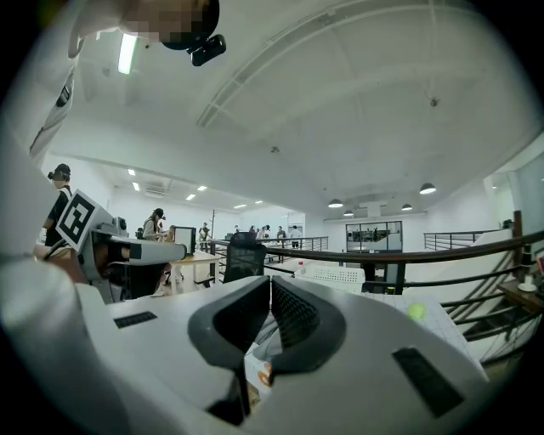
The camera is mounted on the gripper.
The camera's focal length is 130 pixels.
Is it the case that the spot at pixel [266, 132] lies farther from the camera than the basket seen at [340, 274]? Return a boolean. true
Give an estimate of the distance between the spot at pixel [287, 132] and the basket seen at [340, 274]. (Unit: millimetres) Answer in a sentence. Measured point to point, the spot at pixel [287, 132] and the basket seen at [340, 274] are 3059 mm apart.
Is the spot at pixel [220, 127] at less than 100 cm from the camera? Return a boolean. false
